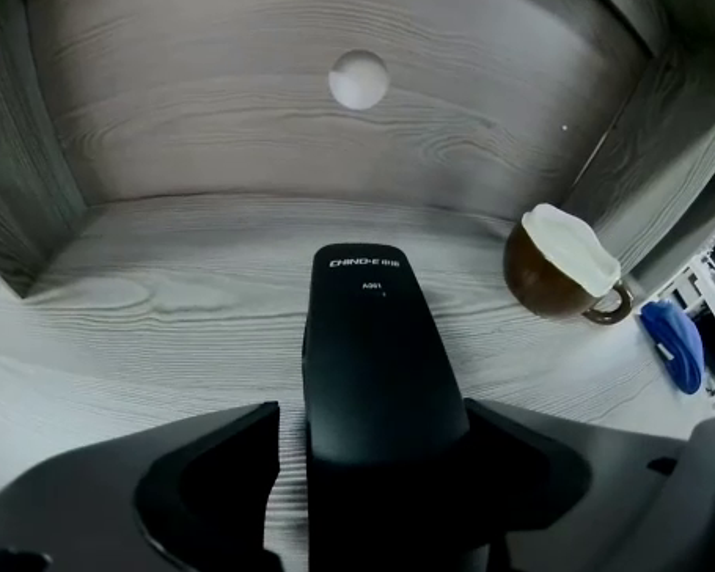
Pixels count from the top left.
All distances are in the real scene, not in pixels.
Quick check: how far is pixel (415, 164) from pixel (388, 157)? They're about 1.1 inches apart.
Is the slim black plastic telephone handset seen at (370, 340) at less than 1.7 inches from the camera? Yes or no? No.
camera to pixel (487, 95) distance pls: Looks like 6.3 inches.
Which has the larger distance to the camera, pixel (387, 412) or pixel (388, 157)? My answer is pixel (388, 157).
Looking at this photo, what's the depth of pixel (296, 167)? 8.1 inches from the camera.
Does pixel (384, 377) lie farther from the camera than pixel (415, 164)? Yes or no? No.
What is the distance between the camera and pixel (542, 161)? Estimated at 8.3 inches.
